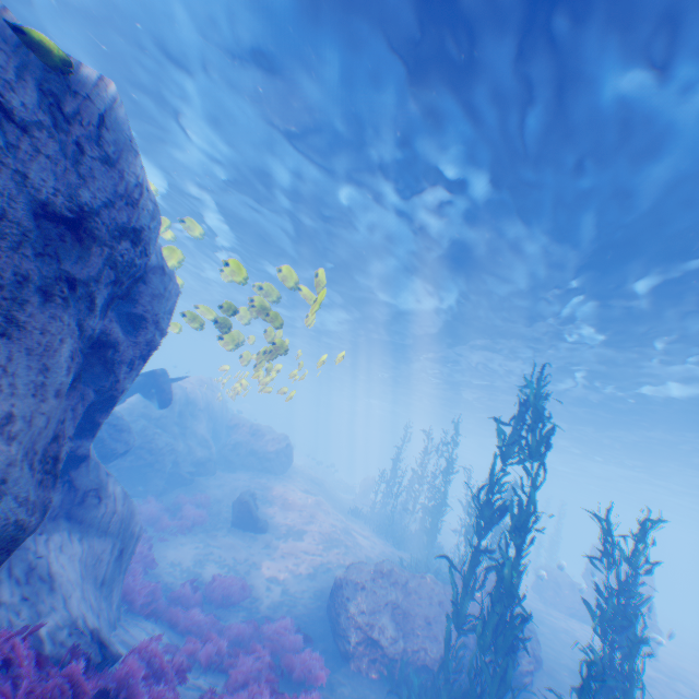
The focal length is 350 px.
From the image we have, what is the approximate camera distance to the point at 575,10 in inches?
260

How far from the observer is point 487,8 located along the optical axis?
7.03 metres

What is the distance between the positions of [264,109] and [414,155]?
5073mm

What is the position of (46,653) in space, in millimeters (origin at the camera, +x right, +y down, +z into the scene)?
(-3811, 3825, 4395)

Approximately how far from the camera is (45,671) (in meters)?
4.19

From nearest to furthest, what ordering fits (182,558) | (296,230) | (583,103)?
(583,103) < (182,558) < (296,230)

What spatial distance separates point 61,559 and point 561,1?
44.1ft

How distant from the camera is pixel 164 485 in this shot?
17609mm

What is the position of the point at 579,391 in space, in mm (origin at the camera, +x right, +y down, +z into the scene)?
(14852, 2716, 22578)

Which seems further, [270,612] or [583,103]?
[270,612]

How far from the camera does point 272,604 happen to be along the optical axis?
12.2 meters

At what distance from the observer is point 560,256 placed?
12.4 meters

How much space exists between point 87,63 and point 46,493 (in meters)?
15.1

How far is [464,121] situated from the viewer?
9.29 m

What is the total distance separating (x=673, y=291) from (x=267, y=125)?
591 inches

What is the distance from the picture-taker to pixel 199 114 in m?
12.5

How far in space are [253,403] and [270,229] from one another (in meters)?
49.9

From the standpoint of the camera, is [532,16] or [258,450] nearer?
[532,16]

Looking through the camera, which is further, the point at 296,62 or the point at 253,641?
the point at 296,62

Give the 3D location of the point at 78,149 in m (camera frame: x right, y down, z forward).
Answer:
(-3.33, -2.46, 4.29)

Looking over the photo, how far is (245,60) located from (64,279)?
9281mm

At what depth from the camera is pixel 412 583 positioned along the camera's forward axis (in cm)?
1200

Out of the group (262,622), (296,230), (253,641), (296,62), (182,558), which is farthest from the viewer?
(296,230)
